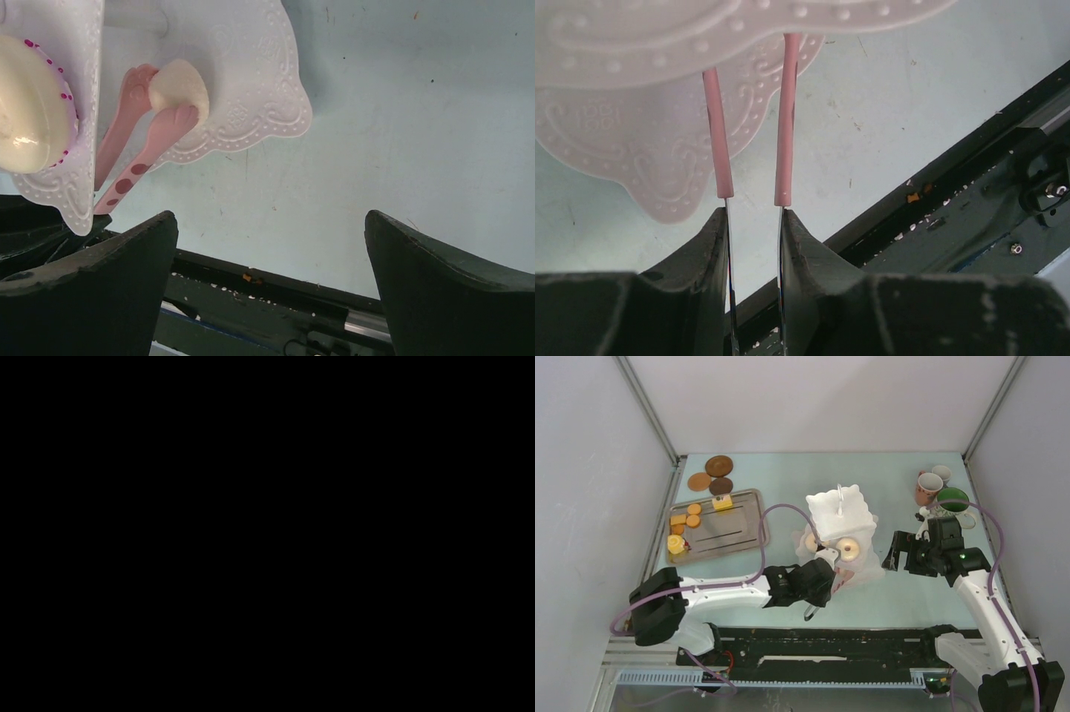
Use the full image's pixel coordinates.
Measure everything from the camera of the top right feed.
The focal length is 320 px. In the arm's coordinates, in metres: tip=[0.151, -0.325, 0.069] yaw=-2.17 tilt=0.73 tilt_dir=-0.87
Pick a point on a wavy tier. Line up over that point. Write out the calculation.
Wavy tier: at (631, 148)
Where the gripper would land: (736, 189)
Gap right in the picture: about -0.061 m
Gap up in the picture: about 0.029 m
Picture right, in the arm's axes = (cos(yaw), sin(yaw)) = (cos(-2.17), sin(-2.17)) = (-0.564, -0.826)
Picture up, in the arm's axes = (-sin(yaw), cos(yaw)) = (0.826, -0.564)
Move = gap right * picture right + gap up * picture up = -0.061 * (-0.564, -0.826) + 0.029 * (0.826, -0.564) = (0.058, 0.034) m
Target = tip + move = (0.151, -0.325) + (0.058, 0.034) = (0.209, -0.291) m
Distance to move = sqrt(0.058^2 + 0.034^2) = 0.067 m
Already lined up (within 0.02 m)? 0.067 >= 0.02, so no
